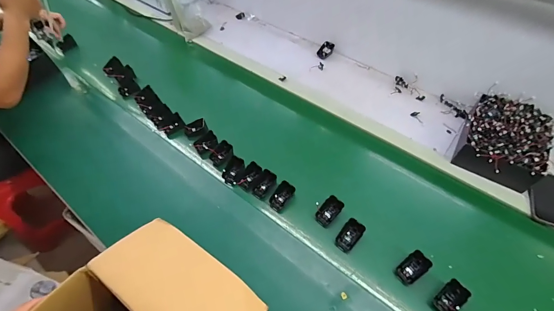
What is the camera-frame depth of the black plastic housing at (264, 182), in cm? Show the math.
Edge pixels: (272, 172), (255, 196)
Physical span across the line of sight ~ 7.6 cm
Apparent span = sqrt((272 - 255)**2 + (196 - 172)**2) = 29 px
Focal length ~ 290 px
Depth = focal length * physical span / apparent span = 290 * 7.6 / 29 = 76.0 cm
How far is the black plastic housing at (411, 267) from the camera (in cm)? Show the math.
Edge pixels: (401, 282), (427, 258)
Physical span across the line of sight ~ 7.6 cm
Apparent span = sqrt((427 - 401)**2 + (282 - 258)**2) = 35 px
Depth = focal length * physical span / apparent span = 290 * 7.6 / 35 = 63.0 cm
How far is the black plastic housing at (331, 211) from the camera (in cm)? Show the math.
Edge pixels: (338, 199), (318, 222)
Physical span across the line of sight ~ 7.5 cm
Apparent span = sqrt((338 - 318)**2 + (222 - 199)**2) = 30 px
Depth = focal length * physical span / apparent span = 290 * 7.5 / 30 = 72.5 cm
